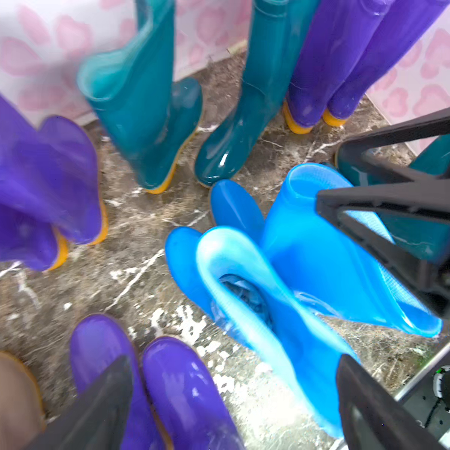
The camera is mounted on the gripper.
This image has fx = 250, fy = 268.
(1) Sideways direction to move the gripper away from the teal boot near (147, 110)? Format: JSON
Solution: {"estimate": "right"}
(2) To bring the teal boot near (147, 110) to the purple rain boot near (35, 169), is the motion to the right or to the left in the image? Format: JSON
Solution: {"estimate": "left"}
